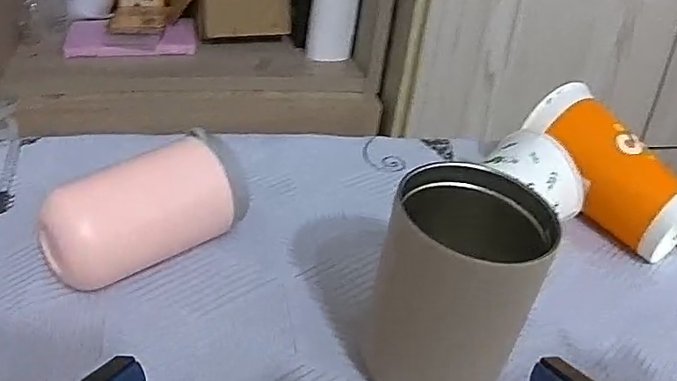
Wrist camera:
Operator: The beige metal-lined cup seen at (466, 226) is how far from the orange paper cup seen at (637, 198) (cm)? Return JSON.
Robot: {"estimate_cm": 19.4}
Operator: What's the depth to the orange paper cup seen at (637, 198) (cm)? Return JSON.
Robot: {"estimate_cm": 44.0}
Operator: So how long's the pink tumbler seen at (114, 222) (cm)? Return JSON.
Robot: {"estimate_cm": 12.3}
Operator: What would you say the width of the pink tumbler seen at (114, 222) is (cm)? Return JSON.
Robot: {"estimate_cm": 6.0}
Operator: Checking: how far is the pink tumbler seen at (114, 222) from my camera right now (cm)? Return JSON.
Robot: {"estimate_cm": 34.0}
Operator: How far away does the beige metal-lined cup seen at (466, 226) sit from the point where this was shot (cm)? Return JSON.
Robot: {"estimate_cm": 32.3}
